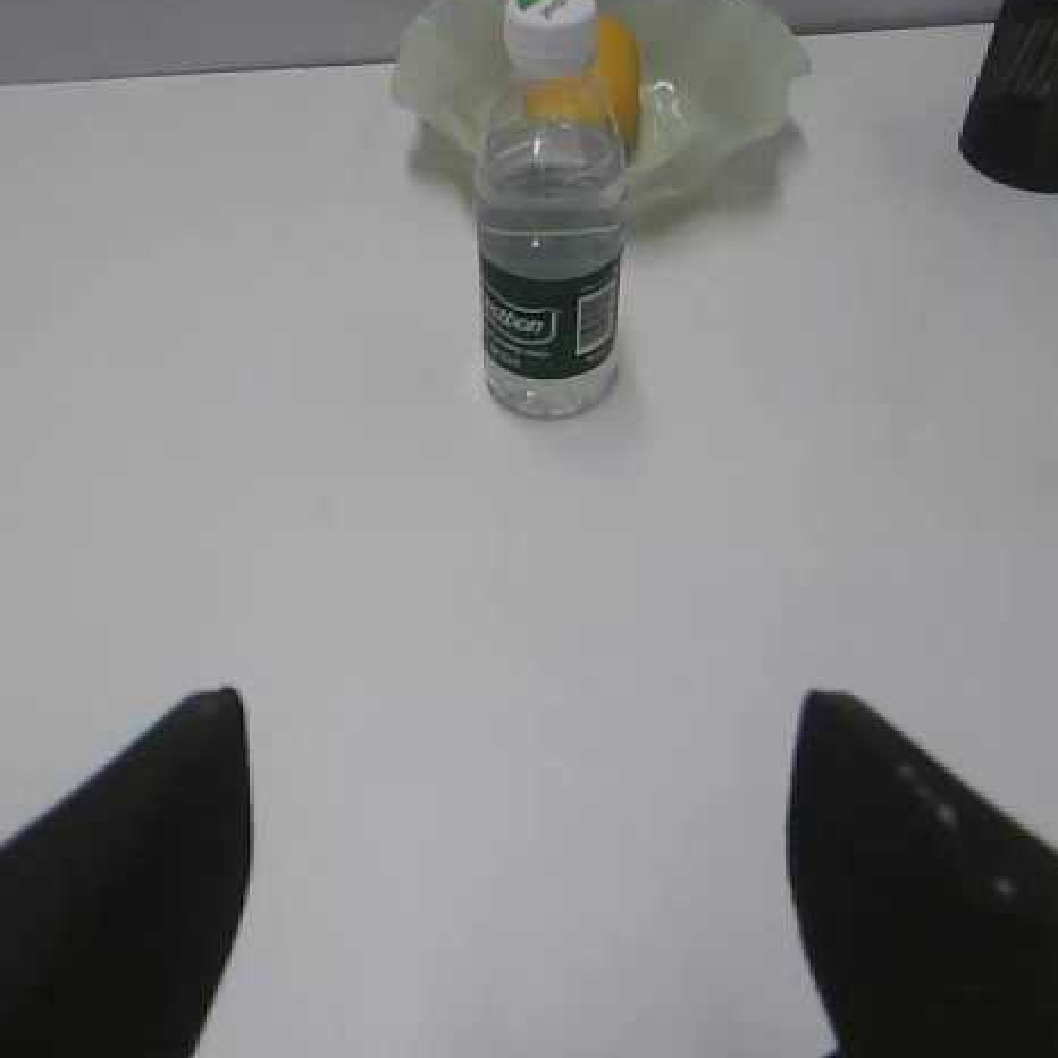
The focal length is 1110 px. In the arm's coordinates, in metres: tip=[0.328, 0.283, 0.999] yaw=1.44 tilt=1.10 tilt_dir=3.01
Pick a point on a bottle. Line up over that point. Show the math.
Bottle: pixel (552, 162)
Where the gripper would land: below the image
Error right in the image ≈ 0.017 m
Error up in the image ≈ 0.300 m
Image right, in the arm's axes = (cos(yaw), sin(yaw)) = (cos(1.44), sin(1.44)) = (0.130, 0.991)
Image up, in the arm's axes = (-sin(yaw), cos(yaw)) = (-0.991, 0.130)
Move = error right × image right + error up × image up = 0.017 × (0.130, 0.991) + 0.300 × (-0.991, 0.130) = (-0.295, 0.056) m
New position = tip + move = (0.328, 0.283) + (-0.295, 0.056) = (0.033, 0.339) m
Length of the move = √((-0.295)² + 0.056²) = 0.300 m
Lined up before the move (within 0.02 m)? 0.300 ≥ 0.02, so no
